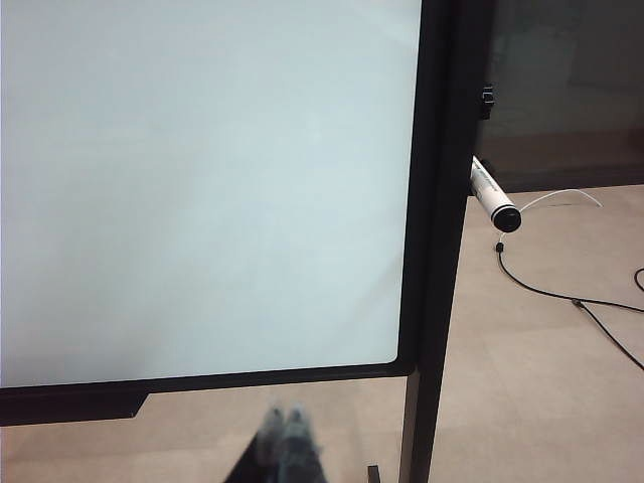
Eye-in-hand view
Which way, right or left, should the white cylinder at pixel (493, 197) be shifted to be centred horizontally in the image?
left
is the robot's hand on the left or right of the black frame post at pixel (433, 253) in this shot?
left
